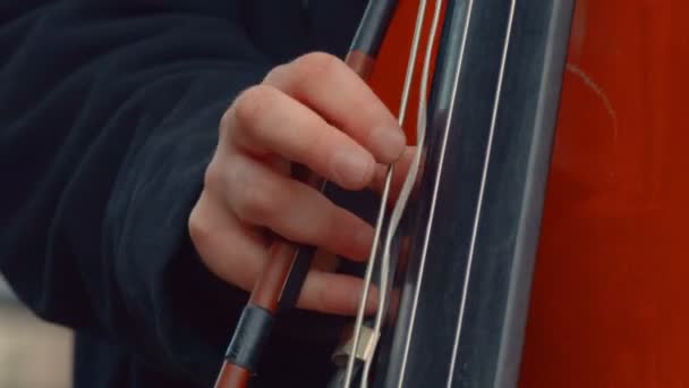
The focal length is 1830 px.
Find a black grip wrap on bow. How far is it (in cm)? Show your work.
Position in the image: (249, 337)
Edges: (238, 365), (261, 308)
Apparent size = √((261 − 238)² + (365 − 308)²) = 61 px
Actual size ≈ 2.2 cm
Distance = focal length × actual size / apparent size = 1830 × 2.2 / 61 = 66.0 cm
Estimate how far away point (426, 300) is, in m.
0.619
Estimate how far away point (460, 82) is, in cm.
64.0
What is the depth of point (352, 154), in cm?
64.0
